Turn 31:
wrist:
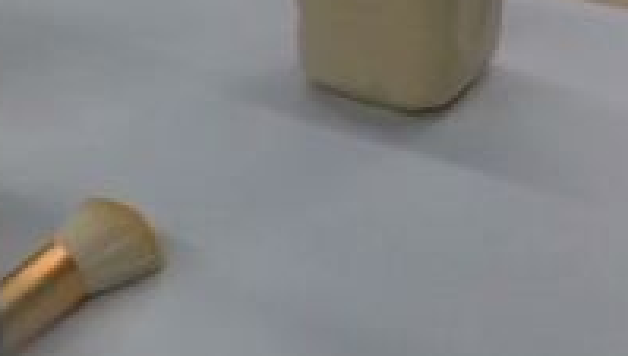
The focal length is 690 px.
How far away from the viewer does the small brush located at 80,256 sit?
The distance from the camera to the small brush located at 80,256 comes out to 8.5 in.
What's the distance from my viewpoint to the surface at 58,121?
The range from the camera to the surface at 58,121 is 12.8 in.
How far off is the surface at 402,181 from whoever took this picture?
From where the picture was taken, the surface at 402,181 is about 11.0 in away.
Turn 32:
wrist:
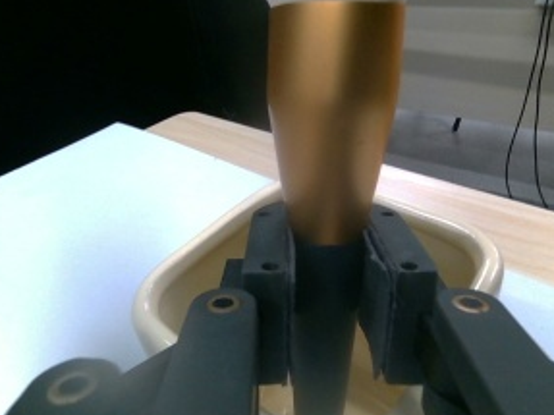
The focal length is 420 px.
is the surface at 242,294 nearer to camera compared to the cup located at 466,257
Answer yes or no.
Yes.
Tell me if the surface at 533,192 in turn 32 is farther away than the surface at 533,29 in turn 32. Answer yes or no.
Yes.
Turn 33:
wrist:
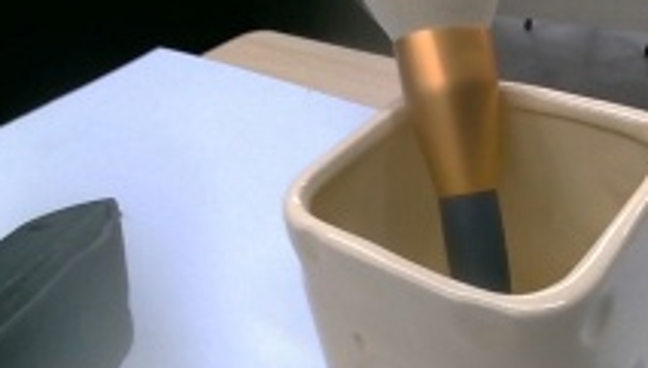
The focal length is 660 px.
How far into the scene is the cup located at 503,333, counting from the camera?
From where the picture was taken, the cup located at 503,333 is about 4.9 in away.
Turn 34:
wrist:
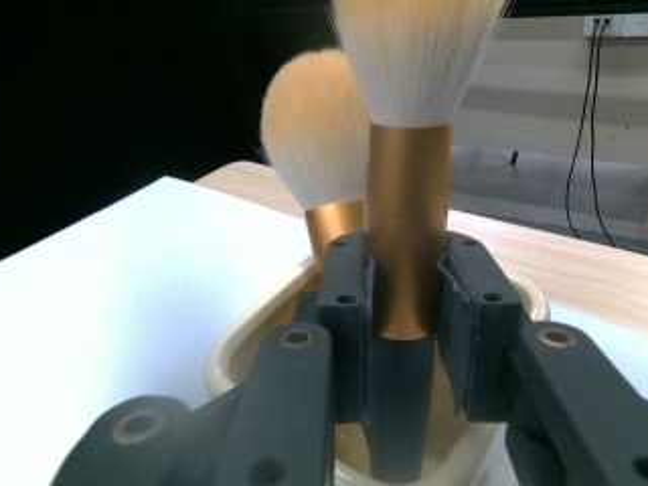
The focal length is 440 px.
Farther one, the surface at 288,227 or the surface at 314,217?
For the surface at 288,227 versus the surface at 314,217, the deeper object is the surface at 288,227.
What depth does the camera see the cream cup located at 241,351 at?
In camera coordinates, the cream cup located at 241,351 has a depth of 5.3 in.
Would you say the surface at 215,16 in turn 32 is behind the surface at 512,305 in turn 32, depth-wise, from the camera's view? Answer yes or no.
Yes.
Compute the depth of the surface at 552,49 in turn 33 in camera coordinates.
From the look of it, the surface at 552,49 in turn 33 is 73.6 in from the camera.
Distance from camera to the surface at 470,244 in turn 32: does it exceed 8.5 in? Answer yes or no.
No.
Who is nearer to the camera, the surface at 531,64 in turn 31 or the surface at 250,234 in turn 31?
Between the surface at 531,64 in turn 31 and the surface at 250,234 in turn 31, the one that comes first in depth is the surface at 250,234 in turn 31.
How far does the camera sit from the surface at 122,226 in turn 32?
Seen from the camera, the surface at 122,226 in turn 32 lies at a depth of 13.4 in.
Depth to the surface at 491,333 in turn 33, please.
The surface at 491,333 in turn 33 lies at roughly 5.0 in from the camera.
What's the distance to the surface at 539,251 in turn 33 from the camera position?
Seen from the camera, the surface at 539,251 in turn 33 lies at a depth of 8.1 in.
